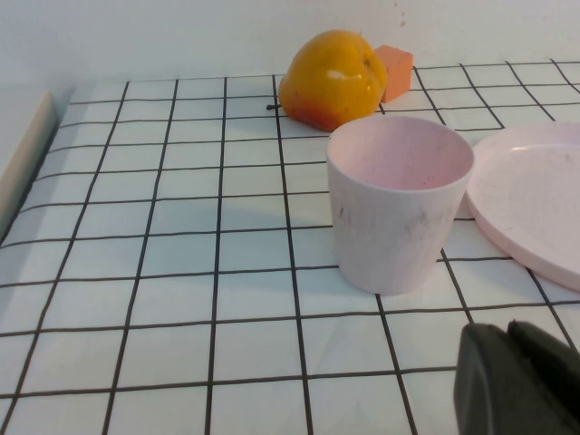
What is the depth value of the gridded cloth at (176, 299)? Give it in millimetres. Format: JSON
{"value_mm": 327}
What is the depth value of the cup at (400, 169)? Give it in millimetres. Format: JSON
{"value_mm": 338}
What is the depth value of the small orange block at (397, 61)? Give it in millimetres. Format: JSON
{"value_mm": 502}
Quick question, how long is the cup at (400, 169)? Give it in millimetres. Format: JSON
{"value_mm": 103}
